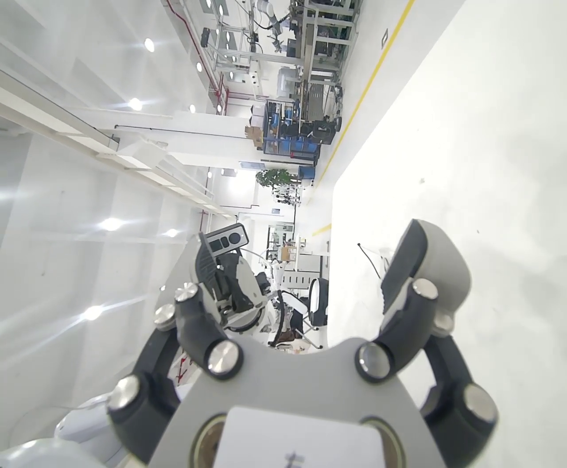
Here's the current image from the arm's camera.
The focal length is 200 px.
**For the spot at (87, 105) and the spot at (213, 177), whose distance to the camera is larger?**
The spot at (213, 177).

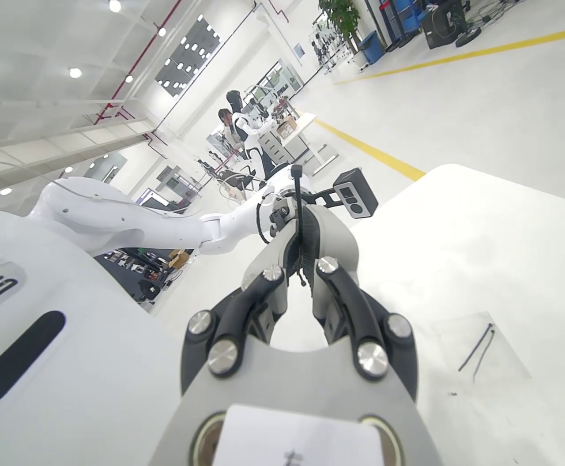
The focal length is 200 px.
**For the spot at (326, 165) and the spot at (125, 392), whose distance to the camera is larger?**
The spot at (326, 165).

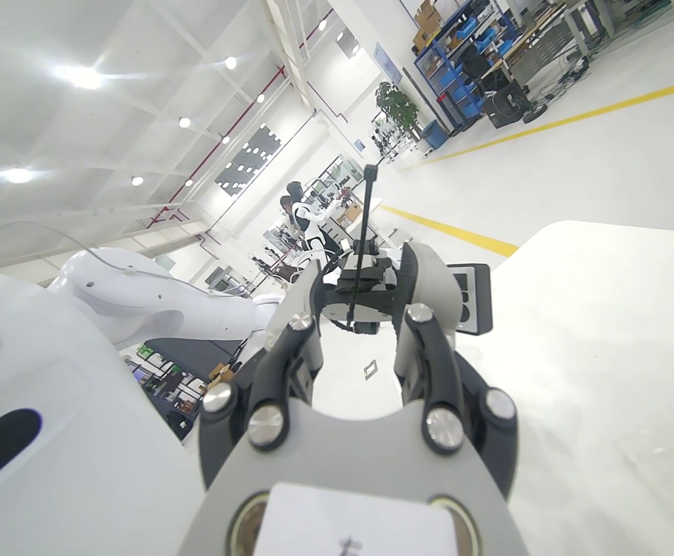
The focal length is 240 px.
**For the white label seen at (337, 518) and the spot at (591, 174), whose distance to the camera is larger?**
The spot at (591, 174).

